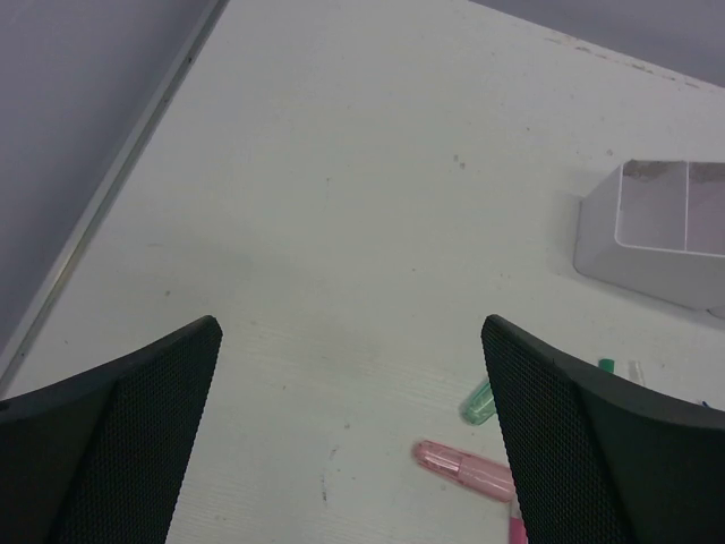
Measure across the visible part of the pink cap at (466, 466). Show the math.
True size: about 2.3 cm
Opposite edges: (459, 482), (471, 455)
Size in pixels = sqrt((471 - 459)^2 + (482 - 455)^2) = 30 px
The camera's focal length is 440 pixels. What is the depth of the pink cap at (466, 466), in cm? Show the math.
Distance from the camera = focal length * true size / size in pixels = 440 * 2.3 / 30 = 33.7 cm
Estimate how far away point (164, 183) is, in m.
0.417
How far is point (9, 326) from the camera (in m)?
0.373
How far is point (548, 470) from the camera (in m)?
0.099
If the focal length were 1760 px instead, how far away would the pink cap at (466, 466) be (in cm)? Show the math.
Distance from the camera = focal length * true size / size in pixels = 1760 * 2.3 / 30 = 134.9 cm
